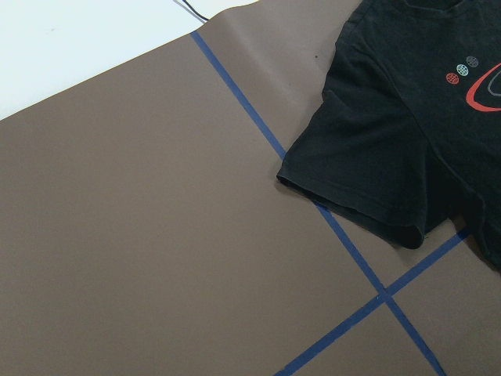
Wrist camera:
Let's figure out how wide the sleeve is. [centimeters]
The sleeve: about 17.4 cm.

